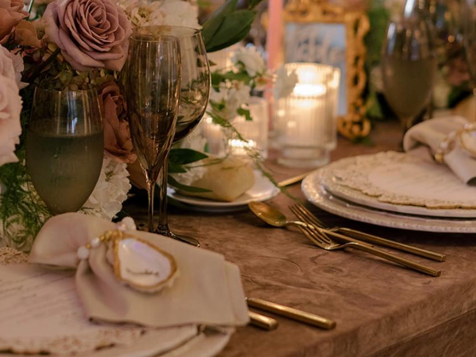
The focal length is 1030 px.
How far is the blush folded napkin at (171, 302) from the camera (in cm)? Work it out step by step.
Edges: (29, 258), (244, 290)
Real size parallel to the image plane ≈ 17.7 cm
Size in pixels = √((244 - 29)² + (290 - 258)²) = 217 px
Distance = focal length · real size / size in pixels = 1030 · 17.7 / 217 = 84.0 cm
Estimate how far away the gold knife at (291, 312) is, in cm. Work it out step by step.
Edges: (247, 302), (335, 326)
Real size parallel to the image plane ≈ 7.9 cm
Size in pixels = √((335 - 247)² + (326 - 302)²) = 91 px
Distance = focal length · real size / size in pixels = 1030 · 7.9 / 91 = 89.4 cm
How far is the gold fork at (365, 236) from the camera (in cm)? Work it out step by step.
Edges: (290, 208), (442, 261)
Real size parallel to the image plane ≈ 17.0 cm
Size in pixels = √((442 - 290)² + (261 - 208)²) = 161 px
Distance = focal length · real size / size in pixels = 1030 · 17.0 / 161 = 108.8 cm
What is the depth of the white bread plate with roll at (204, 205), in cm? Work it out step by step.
Edges: (170, 203), (275, 184)
Real size parallel to the image plane ≈ 12.5 cm
Size in pixels = √((275 - 170)² + (203 - 184)²) = 107 px
Distance = focal length · real size / size in pixels = 1030 · 12.5 / 107 = 120.3 cm
